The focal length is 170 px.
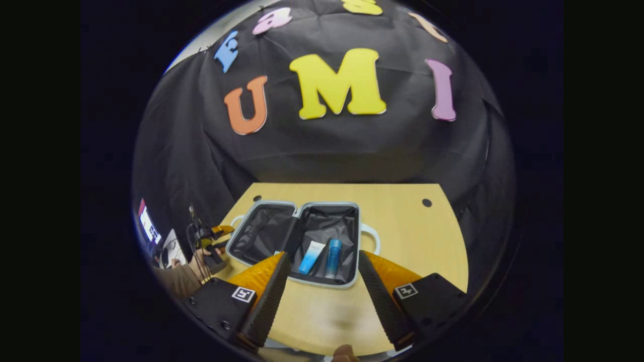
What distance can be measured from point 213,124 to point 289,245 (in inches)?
38.56

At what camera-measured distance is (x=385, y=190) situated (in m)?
0.682

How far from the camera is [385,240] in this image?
18.32 inches

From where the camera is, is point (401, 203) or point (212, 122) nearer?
point (401, 203)

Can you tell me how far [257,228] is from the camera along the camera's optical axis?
563 millimetres

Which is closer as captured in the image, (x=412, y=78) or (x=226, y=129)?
(x=412, y=78)

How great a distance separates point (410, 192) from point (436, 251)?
0.333m

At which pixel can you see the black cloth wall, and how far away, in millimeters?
[326,150], 693 millimeters

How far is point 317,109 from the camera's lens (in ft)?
1.923

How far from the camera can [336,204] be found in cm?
55.0

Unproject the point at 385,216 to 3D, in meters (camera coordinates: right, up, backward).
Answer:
(0.232, -0.139, -0.551)

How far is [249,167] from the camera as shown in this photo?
90.9 cm

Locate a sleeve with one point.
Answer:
(174,279)

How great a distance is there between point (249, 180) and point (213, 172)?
0.931 ft

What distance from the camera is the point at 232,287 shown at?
2.59 inches

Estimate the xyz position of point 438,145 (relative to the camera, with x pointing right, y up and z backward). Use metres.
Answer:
(0.490, 0.187, -0.526)

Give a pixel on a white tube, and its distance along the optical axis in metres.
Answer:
(311, 257), 0.430 metres

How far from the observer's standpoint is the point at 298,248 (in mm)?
472

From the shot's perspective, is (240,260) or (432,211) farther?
(432,211)

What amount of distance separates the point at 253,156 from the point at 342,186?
545mm

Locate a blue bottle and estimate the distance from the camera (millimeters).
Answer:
(333, 258), 407 millimeters

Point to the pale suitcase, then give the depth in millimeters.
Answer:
(351,236), 473 millimeters

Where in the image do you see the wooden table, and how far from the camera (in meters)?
(403, 220), 0.517 meters
